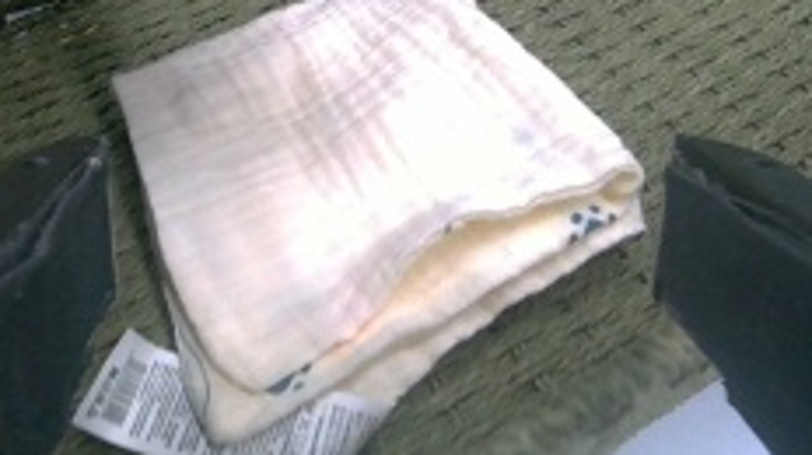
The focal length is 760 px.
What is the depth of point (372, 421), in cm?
20.8
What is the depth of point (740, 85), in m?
0.280
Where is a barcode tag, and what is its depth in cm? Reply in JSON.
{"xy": [281, 442], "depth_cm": 20.7}
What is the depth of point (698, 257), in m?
0.087
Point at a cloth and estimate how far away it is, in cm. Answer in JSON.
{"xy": [369, 152], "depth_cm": 24.2}
